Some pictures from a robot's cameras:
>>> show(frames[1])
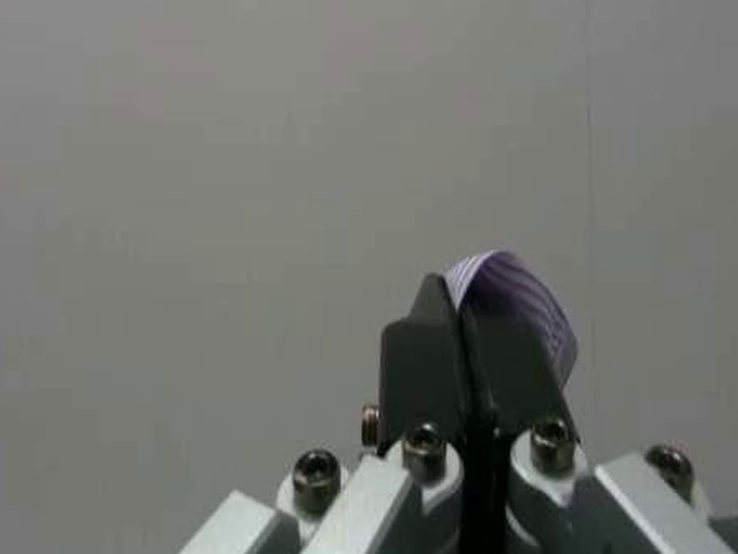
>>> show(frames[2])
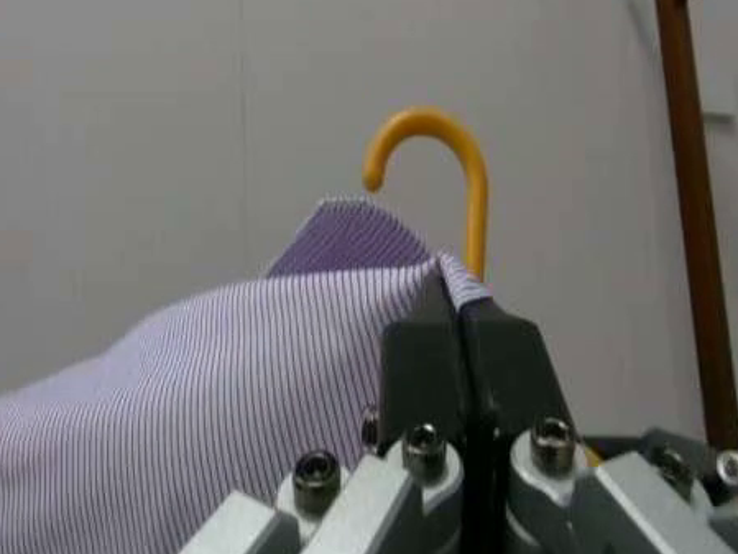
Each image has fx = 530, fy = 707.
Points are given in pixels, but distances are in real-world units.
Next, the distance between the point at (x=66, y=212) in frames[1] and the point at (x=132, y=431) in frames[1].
229 millimeters
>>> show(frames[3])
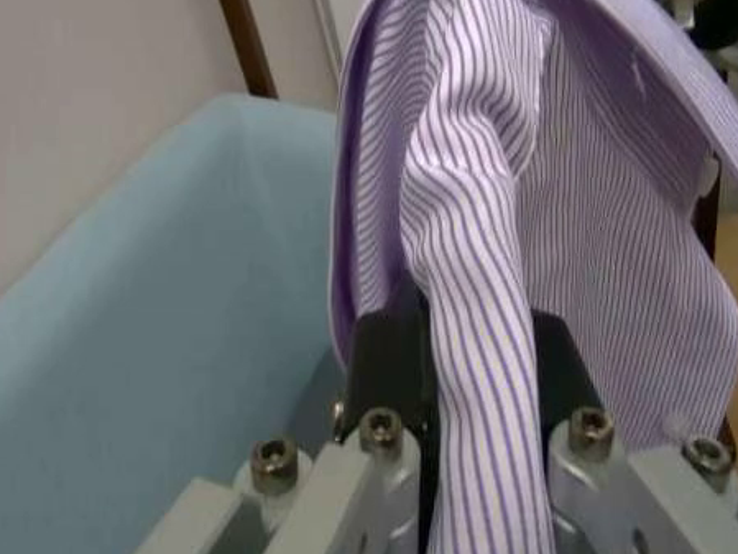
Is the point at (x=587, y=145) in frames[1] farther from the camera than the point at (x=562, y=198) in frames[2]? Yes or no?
no
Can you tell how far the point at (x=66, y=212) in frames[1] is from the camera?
692 millimeters
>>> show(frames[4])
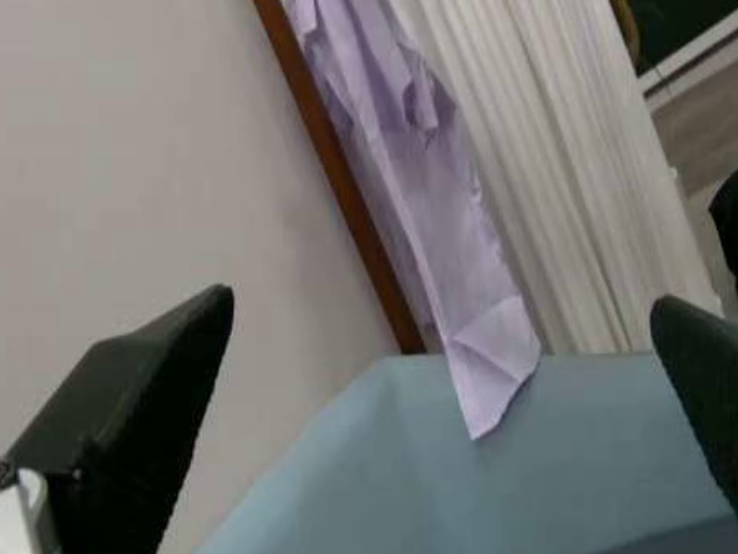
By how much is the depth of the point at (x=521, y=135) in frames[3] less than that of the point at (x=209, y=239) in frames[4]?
720 millimeters
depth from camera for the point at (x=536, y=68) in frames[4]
1124 millimeters
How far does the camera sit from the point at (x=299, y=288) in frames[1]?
641 millimeters
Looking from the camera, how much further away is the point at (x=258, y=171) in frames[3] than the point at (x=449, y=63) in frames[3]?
707 millimeters
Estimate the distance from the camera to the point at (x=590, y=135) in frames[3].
173 millimeters
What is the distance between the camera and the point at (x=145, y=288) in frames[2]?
647 millimeters
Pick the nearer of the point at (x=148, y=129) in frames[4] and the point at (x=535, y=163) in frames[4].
the point at (x=148, y=129) in frames[4]
